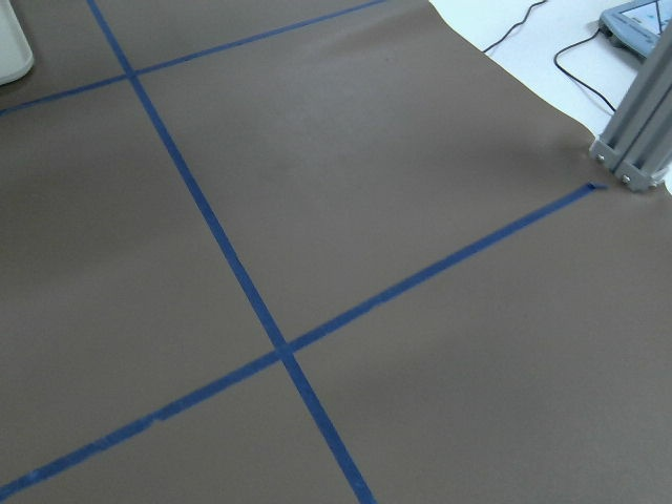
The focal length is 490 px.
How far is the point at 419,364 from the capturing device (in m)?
0.37

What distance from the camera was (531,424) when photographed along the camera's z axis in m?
0.35

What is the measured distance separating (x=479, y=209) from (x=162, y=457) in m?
0.34

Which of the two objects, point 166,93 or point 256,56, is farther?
point 256,56

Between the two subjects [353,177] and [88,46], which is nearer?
[353,177]

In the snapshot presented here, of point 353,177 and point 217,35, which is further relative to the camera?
point 217,35

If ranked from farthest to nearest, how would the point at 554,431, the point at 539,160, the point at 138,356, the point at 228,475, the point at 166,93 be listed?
the point at 166,93 → the point at 539,160 → the point at 138,356 → the point at 554,431 → the point at 228,475

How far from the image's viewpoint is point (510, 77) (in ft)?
1.92

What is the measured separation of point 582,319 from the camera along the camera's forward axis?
39.9 cm

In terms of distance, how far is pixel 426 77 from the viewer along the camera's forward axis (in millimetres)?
584

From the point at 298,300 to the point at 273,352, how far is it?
0.05 meters

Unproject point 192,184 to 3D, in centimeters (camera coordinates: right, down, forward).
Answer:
(-14.2, -6.5, 47.7)

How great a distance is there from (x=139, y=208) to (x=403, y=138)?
278mm

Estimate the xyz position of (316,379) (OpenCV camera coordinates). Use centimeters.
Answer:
(-1.6, 9.7, 36.6)

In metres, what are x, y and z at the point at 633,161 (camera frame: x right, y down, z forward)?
(0.284, -0.086, 0.464)

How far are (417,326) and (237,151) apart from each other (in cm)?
26.0

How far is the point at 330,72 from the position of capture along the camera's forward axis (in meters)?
0.59

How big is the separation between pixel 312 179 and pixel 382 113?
12.6 centimetres

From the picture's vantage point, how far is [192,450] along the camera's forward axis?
334 millimetres

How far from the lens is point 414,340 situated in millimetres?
386

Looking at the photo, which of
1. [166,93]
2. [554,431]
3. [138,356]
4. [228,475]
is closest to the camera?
[228,475]

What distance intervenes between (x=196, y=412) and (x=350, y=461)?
4.52 inches

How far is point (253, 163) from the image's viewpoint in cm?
49.6
